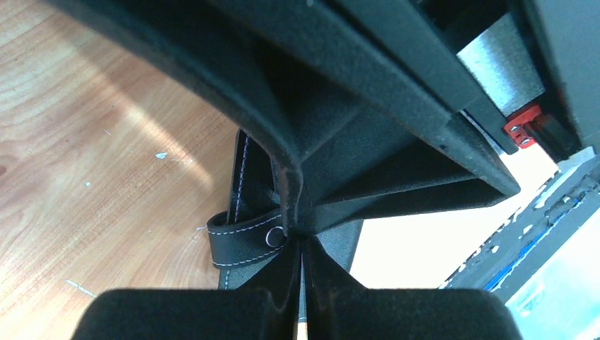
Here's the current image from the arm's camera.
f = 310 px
i need the depth for pixel (x=364, y=237)
Reply in plain English.
Approximately 7.9 inches.
Of pixel (x=354, y=318) and pixel (x=67, y=55), which is a longer way from the camera? Reply in plain English.
My answer is pixel (x=67, y=55).
hey which is further back, pixel (x=21, y=314) or pixel (x=354, y=166)
Reply in plain English.
Farther: pixel (x=21, y=314)
distance from camera to pixel (x=79, y=129)? Reply in plain English.
I'd say 4.2 inches.
Could you estimate how far pixel (x=465, y=190) is from the camera? Reply in plain English.
Around 3.5 inches.
